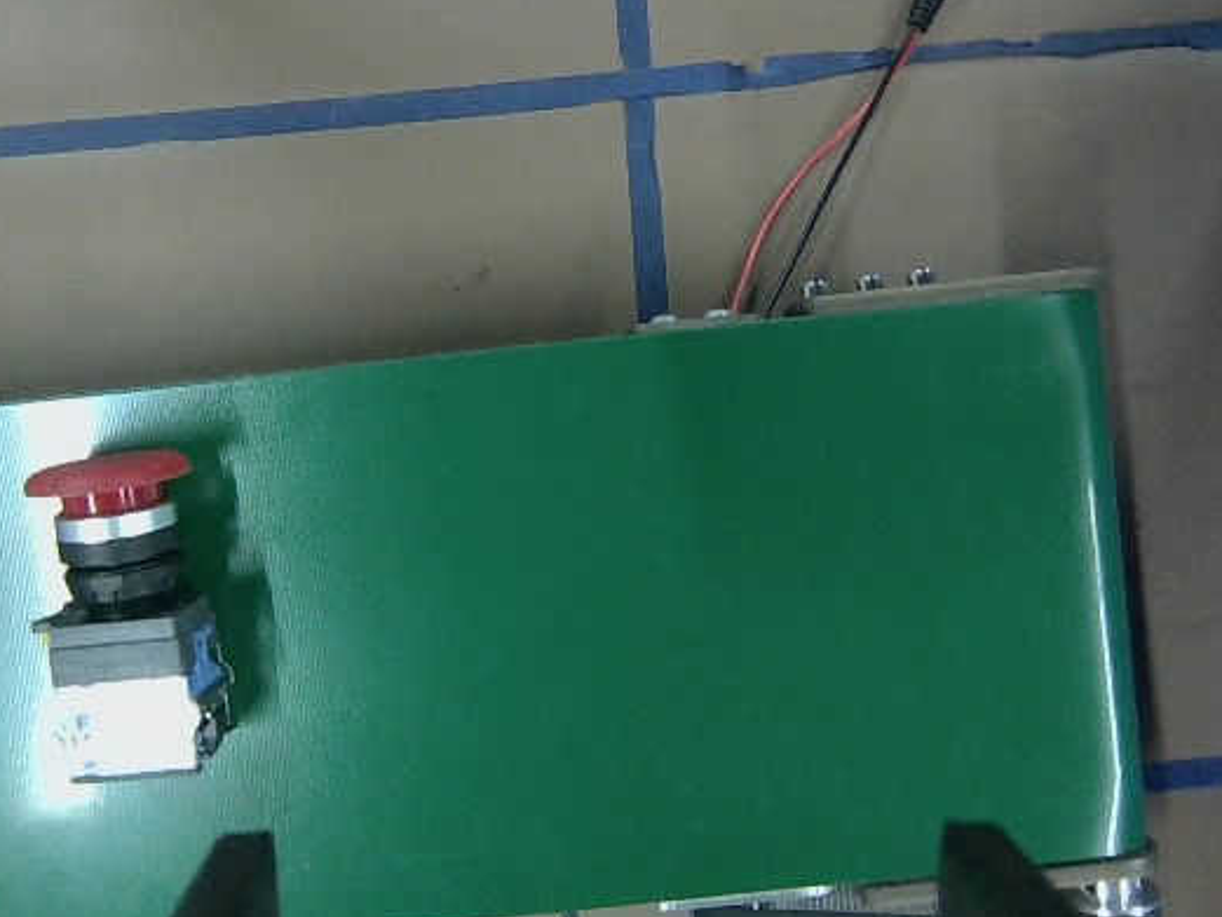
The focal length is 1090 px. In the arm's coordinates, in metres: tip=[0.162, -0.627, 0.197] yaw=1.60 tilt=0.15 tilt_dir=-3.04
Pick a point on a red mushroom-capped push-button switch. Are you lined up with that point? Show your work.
Red mushroom-capped push-button switch: at (123, 481)
Going straight down, the gripper lands at: (577, 703)
Gap right in the image ≈ -0.112 m
Gap up in the image ≈ 0.061 m
Image right, in the arm's axes = (cos(yaw), sin(yaw)) = (cos(1.60), sin(1.60)) = (-0.029, 1.000)
Image up, in the arm's axes = (-sin(yaw), cos(yaw)) = (-1.000, -0.029)
Move = gap right * image right + gap up * image up = -0.112 * (-0.029, 1.000) + 0.061 * (-1.000, -0.029) = (-0.058, -0.114) m
Target = tip + move = (0.162, -0.627) + (-0.058, -0.114) = (0.104, -0.741) m
Length of the move = sqrt((-0.058)^2 + (-0.114)^2) = 0.128 m
Lined up (within 0.02 m)? 0.128 >= 0.02, so no
